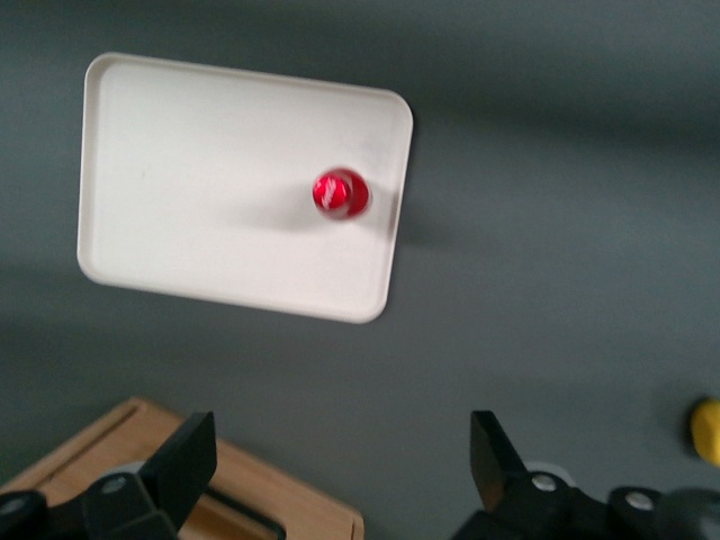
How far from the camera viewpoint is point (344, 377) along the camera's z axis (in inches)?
21.31

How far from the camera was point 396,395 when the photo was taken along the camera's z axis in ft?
1.781

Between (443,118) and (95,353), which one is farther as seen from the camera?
(95,353)

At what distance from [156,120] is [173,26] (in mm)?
107

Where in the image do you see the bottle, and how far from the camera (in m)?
(340, 192), 0.327 m

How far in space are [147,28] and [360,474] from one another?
595mm

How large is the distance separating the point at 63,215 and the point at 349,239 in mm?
348

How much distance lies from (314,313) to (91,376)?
0.301 meters

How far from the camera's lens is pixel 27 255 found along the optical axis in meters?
0.529

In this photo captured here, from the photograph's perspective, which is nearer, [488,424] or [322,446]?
[488,424]

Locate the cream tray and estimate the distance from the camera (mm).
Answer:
(201, 181), 510 mm

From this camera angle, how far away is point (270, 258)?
0.521m

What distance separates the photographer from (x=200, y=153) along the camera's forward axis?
0.505 metres

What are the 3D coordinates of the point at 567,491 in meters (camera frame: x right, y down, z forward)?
(0.044, 0.048, 0.093)

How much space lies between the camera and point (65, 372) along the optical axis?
21.68 inches

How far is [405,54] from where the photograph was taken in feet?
1.587

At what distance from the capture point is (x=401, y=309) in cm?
52.7

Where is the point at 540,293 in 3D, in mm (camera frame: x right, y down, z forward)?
(210, 27, 519)
